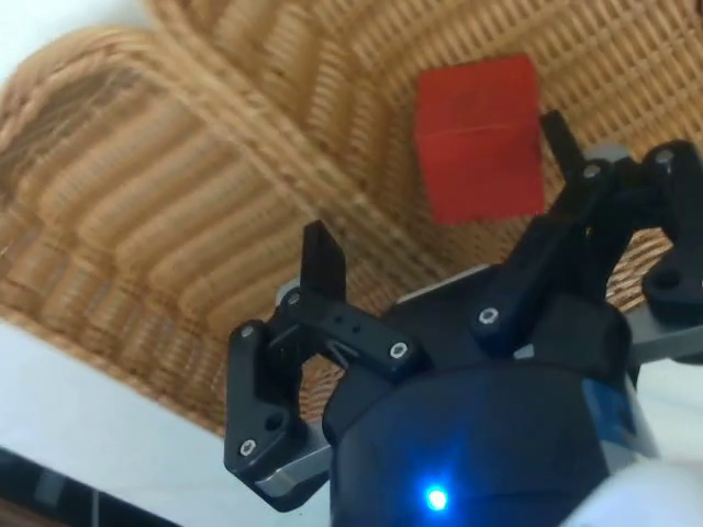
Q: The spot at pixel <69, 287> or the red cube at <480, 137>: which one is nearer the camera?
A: red cube at <480, 137>
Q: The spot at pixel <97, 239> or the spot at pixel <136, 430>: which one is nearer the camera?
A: spot at pixel <97, 239>
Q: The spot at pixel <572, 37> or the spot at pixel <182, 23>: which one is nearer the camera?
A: spot at pixel <182, 23>
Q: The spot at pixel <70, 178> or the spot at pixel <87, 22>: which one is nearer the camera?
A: spot at pixel <87, 22>
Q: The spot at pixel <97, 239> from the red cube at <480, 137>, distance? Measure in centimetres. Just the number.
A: 23.7
